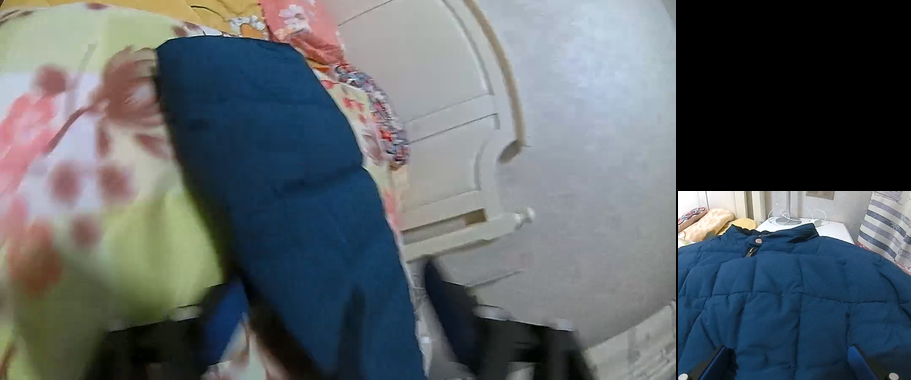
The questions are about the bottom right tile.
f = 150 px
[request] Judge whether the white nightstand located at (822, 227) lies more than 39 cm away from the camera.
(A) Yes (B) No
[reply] (A)
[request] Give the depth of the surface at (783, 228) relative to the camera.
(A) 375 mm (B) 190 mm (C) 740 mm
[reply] (C)
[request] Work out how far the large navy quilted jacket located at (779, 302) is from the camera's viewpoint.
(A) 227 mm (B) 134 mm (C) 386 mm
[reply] (B)
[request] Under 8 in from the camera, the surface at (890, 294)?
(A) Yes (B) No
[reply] (A)
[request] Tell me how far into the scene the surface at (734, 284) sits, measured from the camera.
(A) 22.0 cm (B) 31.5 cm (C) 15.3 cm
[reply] (C)
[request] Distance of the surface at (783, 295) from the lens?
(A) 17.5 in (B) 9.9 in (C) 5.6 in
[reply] (C)
